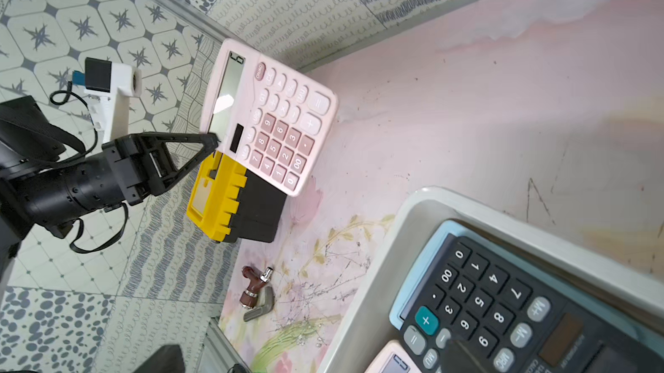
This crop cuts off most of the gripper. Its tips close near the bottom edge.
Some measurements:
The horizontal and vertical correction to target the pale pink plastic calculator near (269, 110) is 4.7 cm to the left and 2.6 cm up.
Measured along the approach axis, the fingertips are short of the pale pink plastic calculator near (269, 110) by 25.9 cm.
